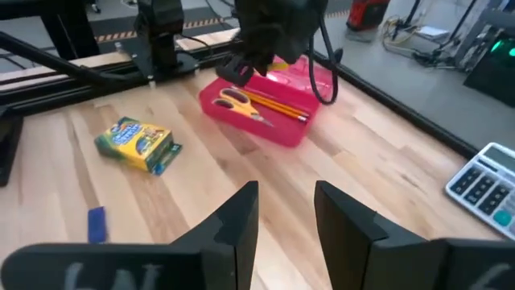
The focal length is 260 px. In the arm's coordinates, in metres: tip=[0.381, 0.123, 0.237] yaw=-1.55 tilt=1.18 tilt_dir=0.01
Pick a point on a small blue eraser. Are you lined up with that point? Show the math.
Small blue eraser: at (97, 226)
Going straight down, the gripper lands: below the picture
Offset right in the picture ≈ -0.214 m
Offset up in the picture ≈ 0.102 m
Picture right, in the arm's axes = (cos(yaw), sin(yaw)) = (cos(-1.55), sin(-1.55)) = (0.021, -1.000)
Picture up, in the arm's axes = (-sin(yaw), cos(yaw)) = (1.000, 0.021)
Move = offset right · picture right + offset up · picture up = -0.214 · (0.021, -1.000) + 0.102 · (1.000, 0.021) = (0.098, 0.216) m
Goal = tip + move = (0.381, 0.123) + (0.098, 0.216) = (0.479, 0.339) m
Distance to move = √(0.098² + 0.216²) = 0.237 m
Lined up (within 0.02 m)? 0.237 ≥ 0.02, so no
